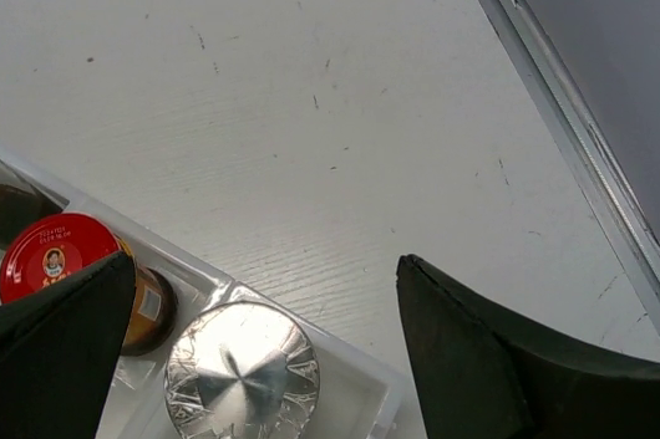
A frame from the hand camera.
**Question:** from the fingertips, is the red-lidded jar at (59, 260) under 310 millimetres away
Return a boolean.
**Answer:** True

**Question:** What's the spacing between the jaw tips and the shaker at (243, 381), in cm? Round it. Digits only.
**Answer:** 8

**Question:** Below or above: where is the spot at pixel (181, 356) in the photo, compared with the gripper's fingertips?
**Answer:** Below

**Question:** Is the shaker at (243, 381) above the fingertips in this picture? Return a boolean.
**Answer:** False

